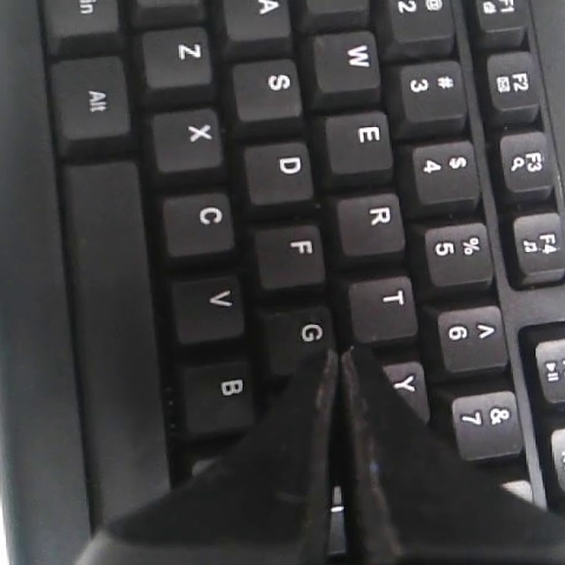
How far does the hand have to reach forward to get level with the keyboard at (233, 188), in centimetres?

About 2.8 centimetres.

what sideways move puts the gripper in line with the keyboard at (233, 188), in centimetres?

Left by 2.3 centimetres.

